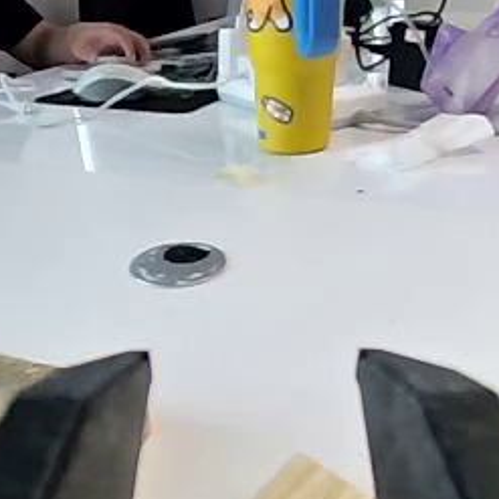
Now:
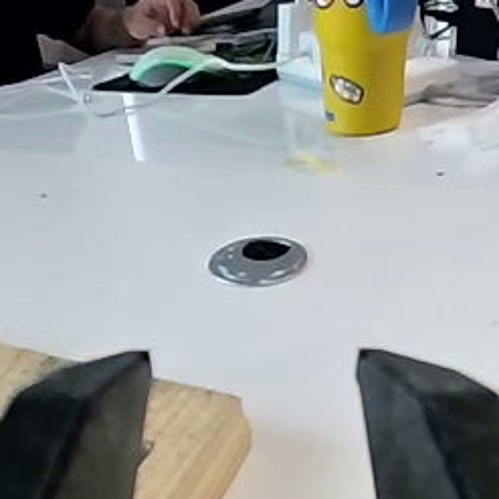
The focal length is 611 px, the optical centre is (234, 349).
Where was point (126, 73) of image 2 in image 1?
[69, 88]
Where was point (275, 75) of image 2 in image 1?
[216, 96]
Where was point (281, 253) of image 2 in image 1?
[201, 257]
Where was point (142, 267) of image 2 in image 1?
[66, 270]
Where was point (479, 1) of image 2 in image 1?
[408, 35]
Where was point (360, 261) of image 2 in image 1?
[278, 268]
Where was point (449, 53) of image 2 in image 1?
[379, 83]
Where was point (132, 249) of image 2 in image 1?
[57, 252]
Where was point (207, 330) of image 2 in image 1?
[123, 329]
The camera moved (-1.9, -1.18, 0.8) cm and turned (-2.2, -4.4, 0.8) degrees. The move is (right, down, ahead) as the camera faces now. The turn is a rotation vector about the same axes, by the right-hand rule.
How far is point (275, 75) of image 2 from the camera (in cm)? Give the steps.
In image 1: (216, 96)
Lens distortion: small
Without the rotation = (216, 96) rotated by (2.2, 4.4, -0.8) degrees = (259, 68)
Disparity in x = 259 − 275 = -16 px
Pixels from centre = 259 − 234 = 25 px
Depth = (focal length × move right − pixels from centre × move ahead) / disparity = (611 × (-1.9) − 25 × 0.8) / (-16) = (-1160.9 − 20) / (-16) = -1180.9 / (-16) = 73.8 cm
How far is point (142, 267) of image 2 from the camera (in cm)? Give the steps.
In image 1: (66, 270)
Lens distortion: small
Without the rotation = (66, 270) rotated by (2.2, 4.4, -0.8) degrees = (114, 250)
Disparity in x = 114 − 142 = -28 px
Pixels from centre = 114 − 234 = -120 px
Depth = (focal length × move right − pixels from centre × move ahead) / disparity = (611 × (-1.9) − (-120) × 0.8) / (-28) = (-1160.9 − (-96)) / (-28) = -1064.9 / (-28) = 38.0 cm
